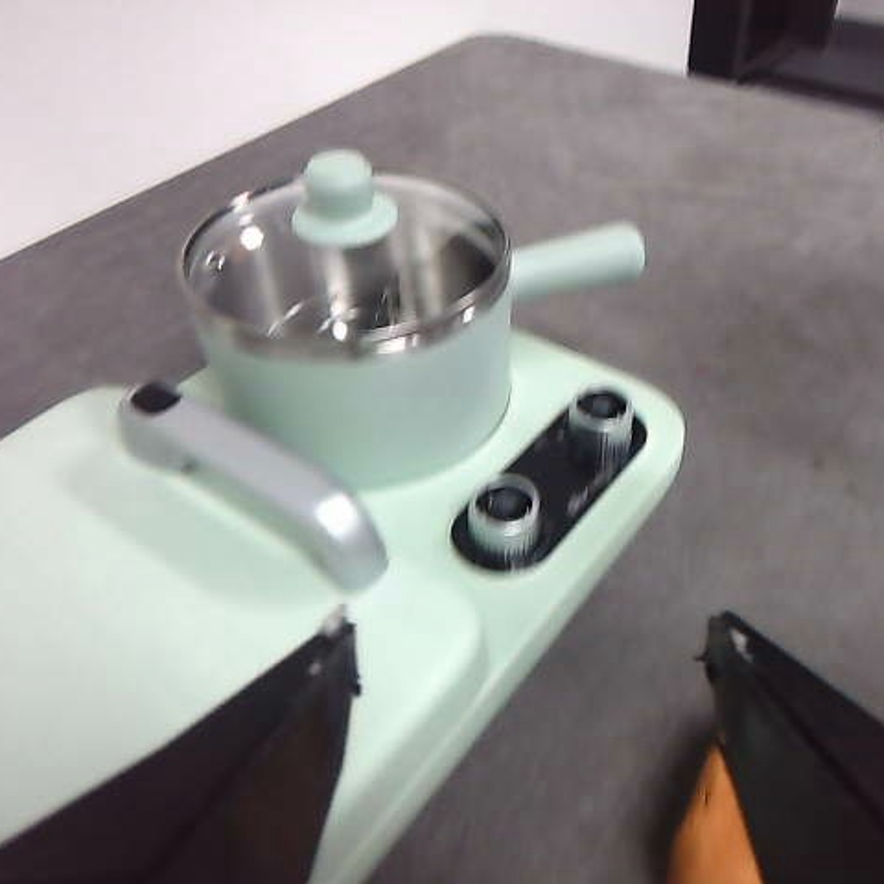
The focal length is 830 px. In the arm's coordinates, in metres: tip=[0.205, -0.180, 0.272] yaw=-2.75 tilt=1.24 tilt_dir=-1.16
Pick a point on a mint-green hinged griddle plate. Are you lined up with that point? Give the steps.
Mint-green hinged griddle plate: pixel (111, 599)
Spot straight below the gripper: below the picture
Gap right in the picture ≈ -0.175 m
Gap up in the picture ≈ 0.138 m
Picture right, in the arm's axes = (cos(yaw), sin(yaw)) = (cos(-2.75), sin(-2.75)) = (-0.924, -0.382)
Picture up, in the arm's axes = (-sin(yaw), cos(yaw)) = (0.382, -0.924)
Move = gap right · picture right + gap up · picture up = -0.175 · (-0.924, -0.382) + 0.138 · (0.382, -0.924) = (0.214, -0.061) m
Target = tip + move = (0.205, -0.180) + (0.214, -0.061) = (0.419, -0.241) m
Length of the move = √(0.214² + (-0.061)²) = 0.223 m
Lined up (within 0.02 m)? 0.223 ≥ 0.02, so no
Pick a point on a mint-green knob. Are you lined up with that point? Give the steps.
Mint-green knob: pixel (345, 212)
Spot straight below the gripper: below the picture
Gap right in the picture ≈ -0.089 m
Gap up in the picture ≈ 0.285 m
Picture right, in the arm's axes = (cos(yaw), sin(yaw)) = (cos(-2.75), sin(-2.75)) = (-0.924, -0.382)
Picture up, in the arm's axes = (-sin(yaw), cos(yaw)) = (0.382, -0.924)
Move = gap right · picture right + gap up · picture up = -0.089 · (-0.924, -0.382) + 0.285 · (0.382, -0.924) = (0.191, -0.229) m
Target = tip + move = (0.205, -0.180) + (0.191, -0.229) = (0.396, -0.409) m
Length of the move = √(0.191² + (-0.229)²) = 0.298 m
Lined up (within 0.02 m)? 0.298 ≥ 0.02, so no
